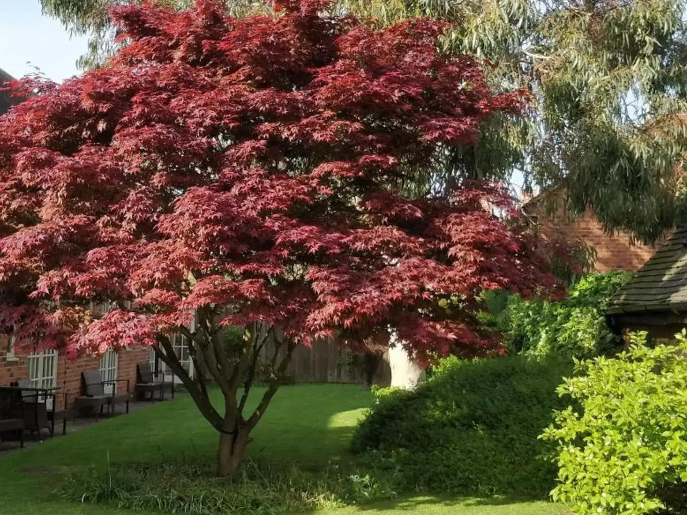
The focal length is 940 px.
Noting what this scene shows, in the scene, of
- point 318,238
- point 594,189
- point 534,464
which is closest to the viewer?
point 318,238

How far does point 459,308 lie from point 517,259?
72 centimetres

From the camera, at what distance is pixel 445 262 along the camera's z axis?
8.84m

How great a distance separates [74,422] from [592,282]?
9051mm

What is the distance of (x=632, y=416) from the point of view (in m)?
8.06

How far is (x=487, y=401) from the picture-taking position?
1028 centimetres

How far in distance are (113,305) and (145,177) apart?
1345 mm

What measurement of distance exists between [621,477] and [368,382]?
16124mm

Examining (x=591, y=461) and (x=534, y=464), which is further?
(x=534, y=464)

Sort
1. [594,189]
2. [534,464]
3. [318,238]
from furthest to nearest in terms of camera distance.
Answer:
[594,189] > [534,464] > [318,238]

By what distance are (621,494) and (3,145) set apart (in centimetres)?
616

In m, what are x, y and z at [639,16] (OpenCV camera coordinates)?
(3.94, -3.25, 13.11)

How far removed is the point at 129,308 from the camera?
8906 mm

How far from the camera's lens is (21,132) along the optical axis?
840cm

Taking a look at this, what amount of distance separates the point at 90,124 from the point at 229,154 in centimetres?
146

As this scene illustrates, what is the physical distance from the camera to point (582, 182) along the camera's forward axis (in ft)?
43.9

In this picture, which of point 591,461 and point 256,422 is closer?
point 591,461

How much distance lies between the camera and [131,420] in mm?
16708

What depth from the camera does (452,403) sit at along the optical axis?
417 inches

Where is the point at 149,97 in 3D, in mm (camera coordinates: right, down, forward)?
(-1733, -1431, 8254)

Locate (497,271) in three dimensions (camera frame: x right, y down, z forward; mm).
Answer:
(1347, 121, 8585)

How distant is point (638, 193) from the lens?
13298mm

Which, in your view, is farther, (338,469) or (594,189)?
(594,189)
